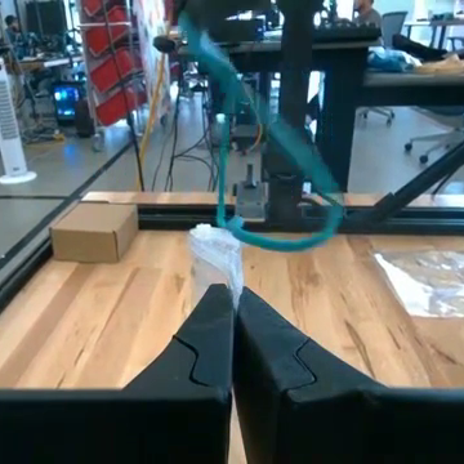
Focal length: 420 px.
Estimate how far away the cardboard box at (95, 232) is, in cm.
63.7
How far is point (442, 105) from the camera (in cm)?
93.7
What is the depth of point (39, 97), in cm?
428.5
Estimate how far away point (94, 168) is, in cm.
353.1
